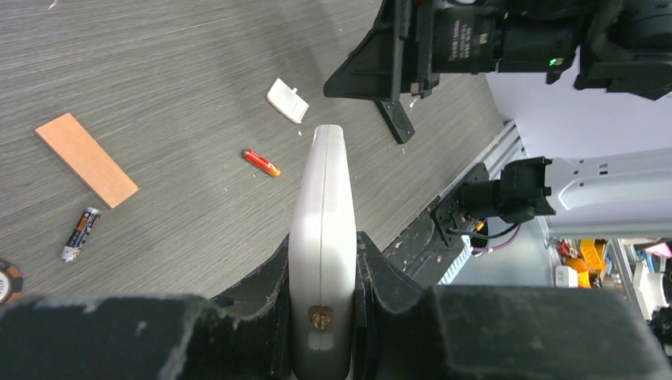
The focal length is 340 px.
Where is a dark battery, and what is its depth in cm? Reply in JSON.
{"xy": [92, 213], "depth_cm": 26.1}
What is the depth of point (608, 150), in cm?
69.2
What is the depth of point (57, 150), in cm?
25.0
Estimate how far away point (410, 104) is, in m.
0.549
